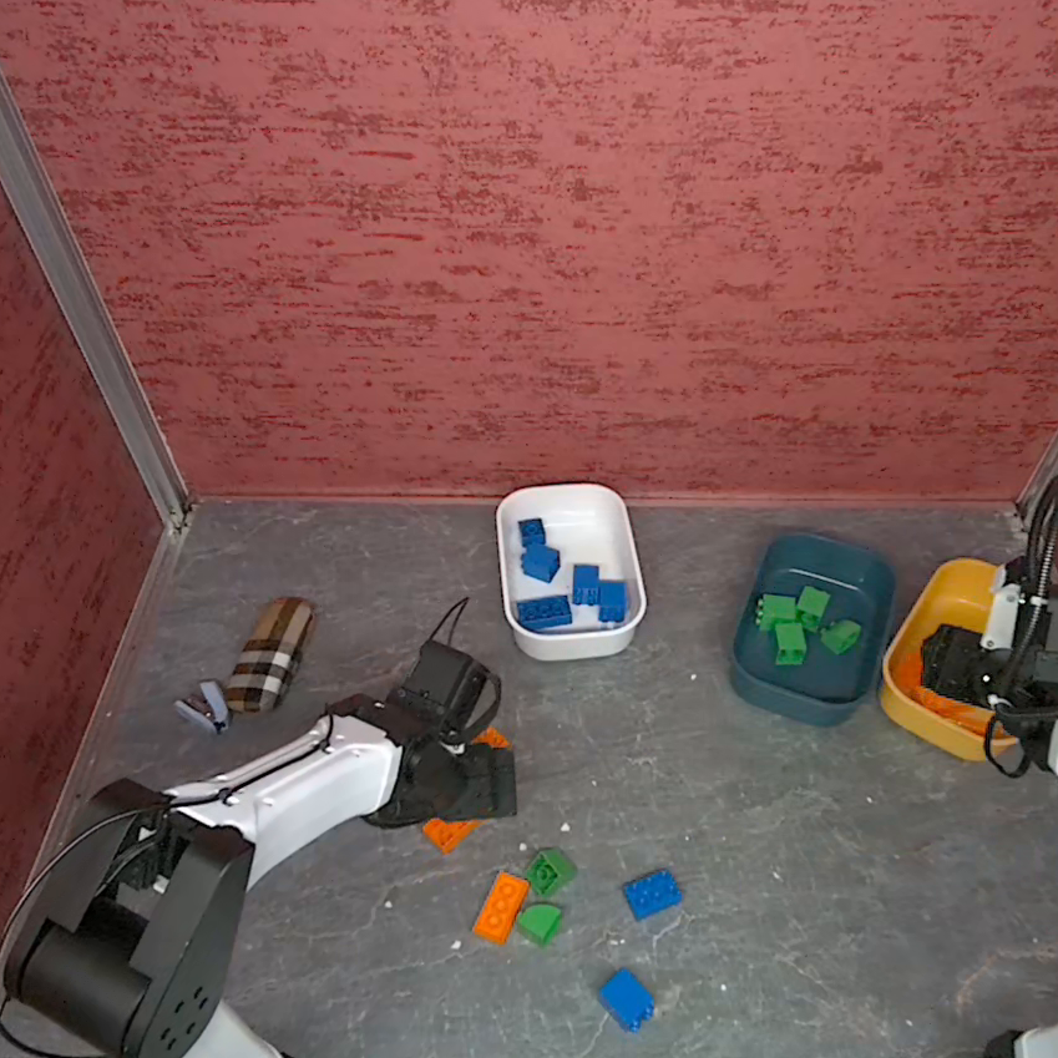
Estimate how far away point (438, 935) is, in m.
0.874
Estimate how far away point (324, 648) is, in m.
1.090
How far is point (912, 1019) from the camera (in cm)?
82.7
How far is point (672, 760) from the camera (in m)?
1.000
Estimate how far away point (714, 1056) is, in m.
0.808
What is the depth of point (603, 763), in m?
0.990
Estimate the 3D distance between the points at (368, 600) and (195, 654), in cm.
21.4
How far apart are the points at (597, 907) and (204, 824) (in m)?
0.500
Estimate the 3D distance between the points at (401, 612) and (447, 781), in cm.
38.0
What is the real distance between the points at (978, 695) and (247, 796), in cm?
63.7
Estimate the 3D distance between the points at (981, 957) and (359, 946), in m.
0.596
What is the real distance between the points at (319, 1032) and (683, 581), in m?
0.653
